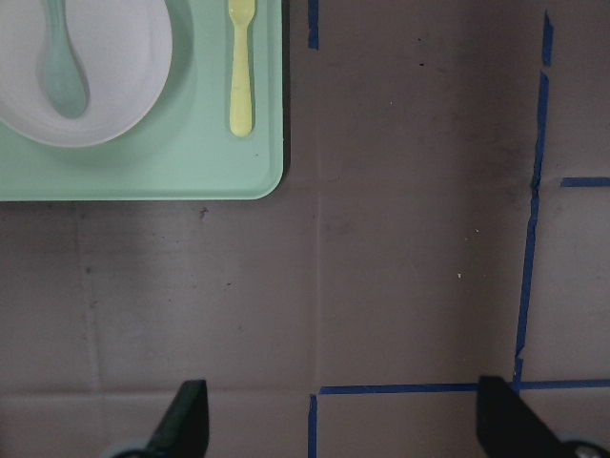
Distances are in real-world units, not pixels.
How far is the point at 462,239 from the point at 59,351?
1.482 ft

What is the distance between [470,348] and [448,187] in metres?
0.185

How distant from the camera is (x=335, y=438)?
51.2cm

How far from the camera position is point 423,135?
45.0 centimetres

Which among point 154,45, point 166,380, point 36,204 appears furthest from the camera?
point 166,380

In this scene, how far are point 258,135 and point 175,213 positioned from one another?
0.117m

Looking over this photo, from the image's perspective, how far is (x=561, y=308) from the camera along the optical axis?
19.29 inches

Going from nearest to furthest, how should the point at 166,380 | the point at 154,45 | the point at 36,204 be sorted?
the point at 154,45 → the point at 36,204 → the point at 166,380

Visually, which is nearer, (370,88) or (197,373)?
(370,88)

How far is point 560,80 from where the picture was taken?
44.3 centimetres

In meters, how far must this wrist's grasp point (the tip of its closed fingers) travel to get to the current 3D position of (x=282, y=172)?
0.315

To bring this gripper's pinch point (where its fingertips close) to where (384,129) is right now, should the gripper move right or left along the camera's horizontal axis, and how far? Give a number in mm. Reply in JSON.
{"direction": "right", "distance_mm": 67}

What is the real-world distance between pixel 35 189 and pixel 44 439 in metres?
0.283

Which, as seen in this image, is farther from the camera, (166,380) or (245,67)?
(166,380)

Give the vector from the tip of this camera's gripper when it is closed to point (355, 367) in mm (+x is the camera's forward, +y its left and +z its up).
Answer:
(336, -44, -96)

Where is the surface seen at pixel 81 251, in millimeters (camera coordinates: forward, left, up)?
(460, 234, -22)

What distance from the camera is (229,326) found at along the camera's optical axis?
0.481 metres

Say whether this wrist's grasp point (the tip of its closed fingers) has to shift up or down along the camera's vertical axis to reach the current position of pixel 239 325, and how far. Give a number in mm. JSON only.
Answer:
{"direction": "down", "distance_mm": 46}

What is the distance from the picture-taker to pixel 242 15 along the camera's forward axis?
42.0 centimetres

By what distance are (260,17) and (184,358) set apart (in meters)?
0.361

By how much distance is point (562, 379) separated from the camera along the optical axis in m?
0.507

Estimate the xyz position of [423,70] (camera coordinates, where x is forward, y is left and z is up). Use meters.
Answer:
(0.438, -0.116, 0.159)

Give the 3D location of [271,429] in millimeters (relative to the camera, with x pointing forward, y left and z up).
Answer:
(506, 40, -228)

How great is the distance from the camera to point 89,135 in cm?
43.6

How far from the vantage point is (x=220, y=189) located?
17.80 inches

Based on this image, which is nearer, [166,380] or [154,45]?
[154,45]

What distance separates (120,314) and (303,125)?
0.279 meters
